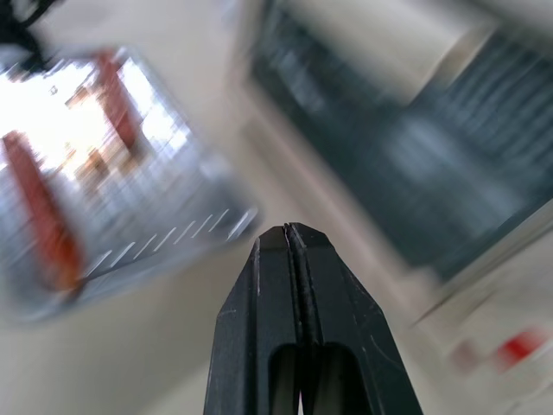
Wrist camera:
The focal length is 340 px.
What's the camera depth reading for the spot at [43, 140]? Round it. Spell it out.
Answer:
Twenty-eight centimetres
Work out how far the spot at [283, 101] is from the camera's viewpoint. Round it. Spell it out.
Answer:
Twenty-nine centimetres
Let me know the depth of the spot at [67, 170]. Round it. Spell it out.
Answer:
Twenty-six centimetres
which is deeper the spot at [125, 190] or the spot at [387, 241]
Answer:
The spot at [125, 190]
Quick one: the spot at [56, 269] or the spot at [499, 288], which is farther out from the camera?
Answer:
The spot at [56, 269]
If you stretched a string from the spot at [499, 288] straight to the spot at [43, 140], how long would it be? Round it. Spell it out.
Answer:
Thirty-three centimetres
